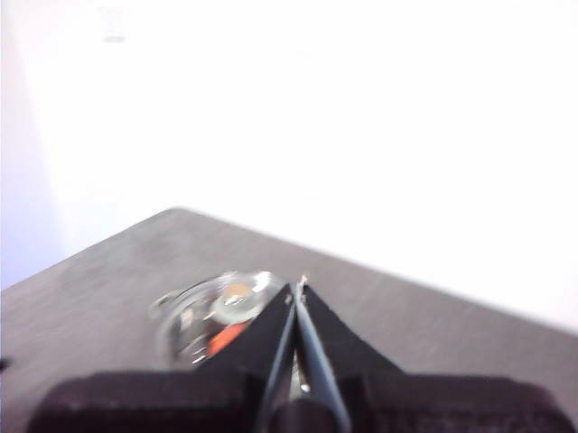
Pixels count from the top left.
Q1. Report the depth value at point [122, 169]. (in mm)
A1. 1262 millimeters

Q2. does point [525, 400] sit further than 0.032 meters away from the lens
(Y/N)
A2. Y

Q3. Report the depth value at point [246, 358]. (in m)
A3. 0.083 meters

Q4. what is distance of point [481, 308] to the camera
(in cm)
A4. 86.1 centimeters

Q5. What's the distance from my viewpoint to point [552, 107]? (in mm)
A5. 677 millimeters

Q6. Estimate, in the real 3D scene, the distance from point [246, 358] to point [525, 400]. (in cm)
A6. 5.0 centimeters

